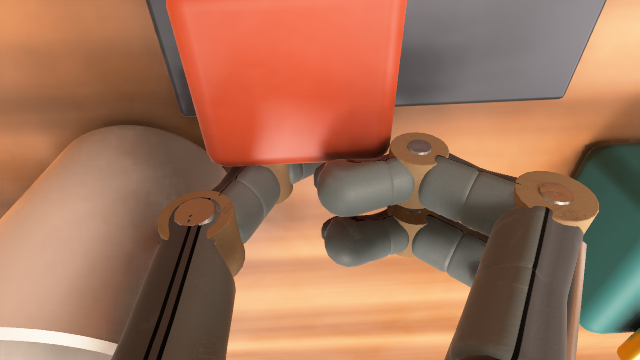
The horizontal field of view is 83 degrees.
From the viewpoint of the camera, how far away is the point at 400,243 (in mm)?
95

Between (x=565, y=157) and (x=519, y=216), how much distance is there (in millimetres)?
104

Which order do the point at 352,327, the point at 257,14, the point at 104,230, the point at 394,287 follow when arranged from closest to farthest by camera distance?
the point at 257,14 < the point at 104,230 < the point at 394,287 < the point at 352,327

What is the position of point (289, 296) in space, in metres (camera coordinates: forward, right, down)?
(0.204, -0.017, 0.065)

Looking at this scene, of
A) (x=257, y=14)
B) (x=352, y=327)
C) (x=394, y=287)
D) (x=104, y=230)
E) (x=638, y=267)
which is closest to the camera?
(x=257, y=14)

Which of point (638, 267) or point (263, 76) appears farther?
point (638, 267)

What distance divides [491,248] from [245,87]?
0.06 m

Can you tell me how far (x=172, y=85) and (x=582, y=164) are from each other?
156mm

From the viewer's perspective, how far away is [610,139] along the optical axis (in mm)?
144

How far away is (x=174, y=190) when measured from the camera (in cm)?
11.1

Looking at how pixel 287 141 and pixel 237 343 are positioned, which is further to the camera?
pixel 237 343

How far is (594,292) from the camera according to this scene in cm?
14.1

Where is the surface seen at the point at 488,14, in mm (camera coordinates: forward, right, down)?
(104, 48, -47)

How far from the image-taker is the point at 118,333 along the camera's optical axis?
0.246ft

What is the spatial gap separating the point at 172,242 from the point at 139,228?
0.03 m

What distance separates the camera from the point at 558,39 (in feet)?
0.36

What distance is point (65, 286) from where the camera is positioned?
7.6 cm

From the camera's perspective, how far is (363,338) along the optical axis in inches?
9.45

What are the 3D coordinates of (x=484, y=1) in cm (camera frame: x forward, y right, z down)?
(10.2, 4.6, -5.0)

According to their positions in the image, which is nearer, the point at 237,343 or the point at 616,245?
the point at 616,245

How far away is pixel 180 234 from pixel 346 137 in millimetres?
43

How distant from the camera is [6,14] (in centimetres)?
10.5
